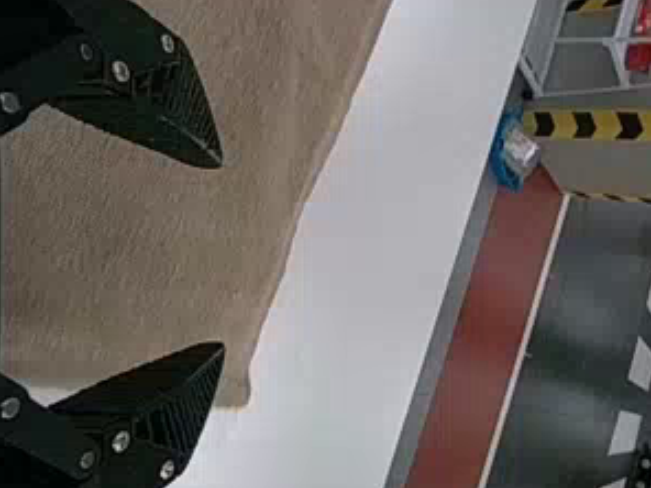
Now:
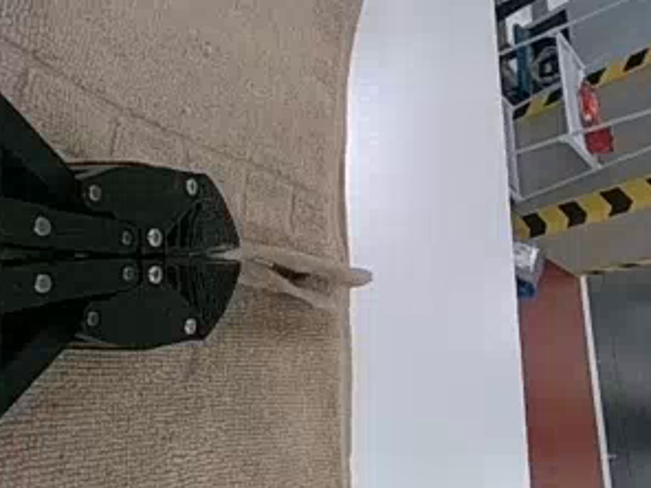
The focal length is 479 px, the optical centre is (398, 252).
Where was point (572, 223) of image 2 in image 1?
[579, 133]
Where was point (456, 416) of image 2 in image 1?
[427, 131]
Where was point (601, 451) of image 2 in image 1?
[520, 348]
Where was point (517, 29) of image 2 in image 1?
out of view
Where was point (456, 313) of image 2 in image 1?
[456, 53]
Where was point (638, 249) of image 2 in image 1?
[629, 181]
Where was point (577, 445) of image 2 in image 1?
[502, 333]
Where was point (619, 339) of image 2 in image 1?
[575, 264]
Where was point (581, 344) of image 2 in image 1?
[541, 253]
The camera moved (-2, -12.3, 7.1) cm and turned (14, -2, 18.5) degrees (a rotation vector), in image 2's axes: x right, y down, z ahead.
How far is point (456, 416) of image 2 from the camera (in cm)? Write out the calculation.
In image 1: (427, 131)
Lens distortion: small
Without the rotation = (427, 131) rotated by (-14, 2, -18.5) degrees = (422, 243)
Parallax in y = 243 − 416 = -173 px
Pixels from centre = 243 − 252 = -9 px
Depth = (focal length × move down − pixels from centre × move ahead) / parallax = (479 × (-12.3) − (-9) × 7.1) / (-173) = (-5891.7 − (-63.9)) / (-173) = -5827.8 / (-173) = 33.7 cm
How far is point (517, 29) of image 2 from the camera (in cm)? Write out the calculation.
In image 1: out of view, so can't triangulate
Estimated depth ≈ 269.4 cm
